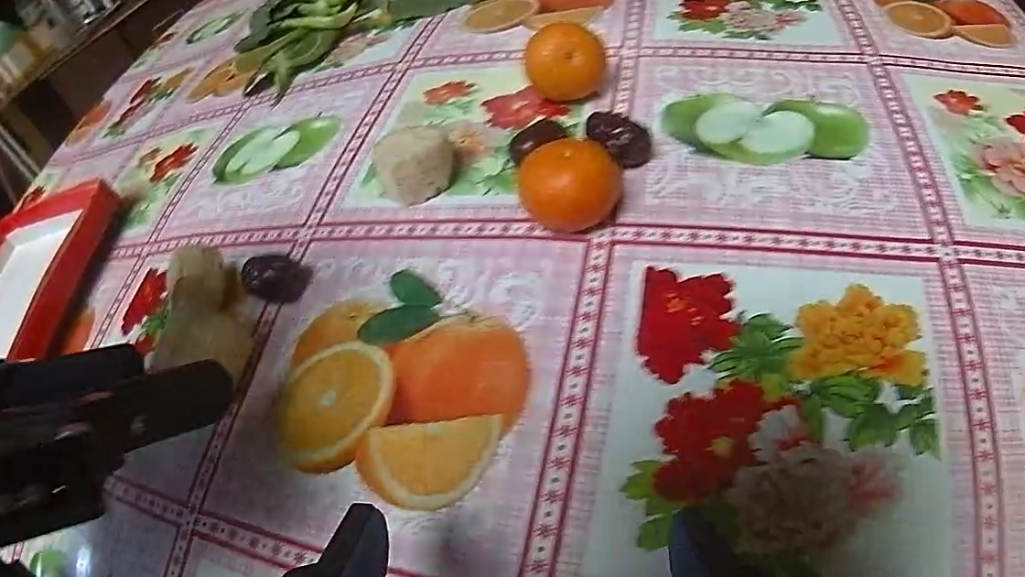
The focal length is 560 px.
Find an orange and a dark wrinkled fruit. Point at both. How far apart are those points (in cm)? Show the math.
Orange: pixel (569, 181), depth ≈ 16.8 cm
Dark wrinkled fruit: pixel (630, 145), depth ≈ 18.7 cm
Offset across the image ≈ 3.2 cm
Depth offset = 18.7 − 16.8 = 1.9 cm
Distance = √(offset across the image² + depth offset²) = √(3.2² + 1.9²) = 3.7 cm
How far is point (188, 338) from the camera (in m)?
0.166
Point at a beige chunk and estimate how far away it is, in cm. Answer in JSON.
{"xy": [412, 161], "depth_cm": 19.4}
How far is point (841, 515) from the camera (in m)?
0.123
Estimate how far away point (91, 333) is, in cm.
23.2
